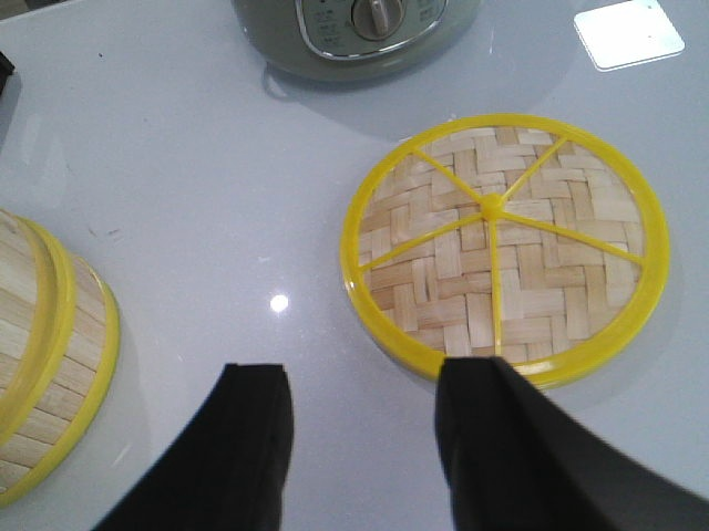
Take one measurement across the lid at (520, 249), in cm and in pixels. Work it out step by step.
True span ≈ 21.7 cm
Edge pixels: (341, 235), (668, 262)
Span in the image = √((668 - 341)² + (262 - 235)²) = 328 px
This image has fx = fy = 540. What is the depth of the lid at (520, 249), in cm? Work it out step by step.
Distance from the camera = focal length × true span / span in the image = 540 × 21.7 / 328 = 35.7 cm
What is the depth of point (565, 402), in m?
0.34
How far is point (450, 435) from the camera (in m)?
0.09
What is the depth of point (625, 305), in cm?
33.6
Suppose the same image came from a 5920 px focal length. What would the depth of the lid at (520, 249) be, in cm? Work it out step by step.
Distance from the camera = focal length × true span / span in the image = 5920 × 21.7 / 328 = 391.7 cm
